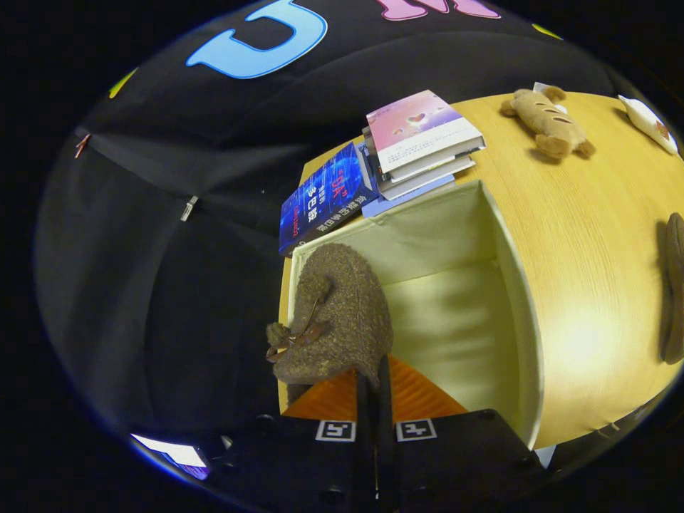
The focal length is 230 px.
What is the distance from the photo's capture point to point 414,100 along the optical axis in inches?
13.87

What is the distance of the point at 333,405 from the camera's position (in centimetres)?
8.2

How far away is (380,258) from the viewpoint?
0.266m

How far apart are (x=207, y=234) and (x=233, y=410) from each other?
73.6 centimetres

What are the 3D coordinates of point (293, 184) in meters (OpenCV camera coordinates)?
(-0.191, -0.311, 0.834)

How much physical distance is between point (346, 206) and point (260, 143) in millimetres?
497

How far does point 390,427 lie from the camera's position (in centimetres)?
6.2

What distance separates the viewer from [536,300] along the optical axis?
210 millimetres

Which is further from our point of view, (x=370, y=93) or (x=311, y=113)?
(x=311, y=113)

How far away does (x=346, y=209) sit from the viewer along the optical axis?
39.3 cm

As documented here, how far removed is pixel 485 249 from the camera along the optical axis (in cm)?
23.5

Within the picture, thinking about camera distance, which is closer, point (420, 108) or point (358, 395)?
point (358, 395)

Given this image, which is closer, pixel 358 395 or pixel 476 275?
pixel 358 395

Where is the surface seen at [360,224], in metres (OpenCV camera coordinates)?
(0.016, -0.033, 0.206)

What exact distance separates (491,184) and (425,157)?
0.129 meters

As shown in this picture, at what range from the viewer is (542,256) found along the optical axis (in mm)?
220

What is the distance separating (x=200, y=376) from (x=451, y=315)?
31.36 inches
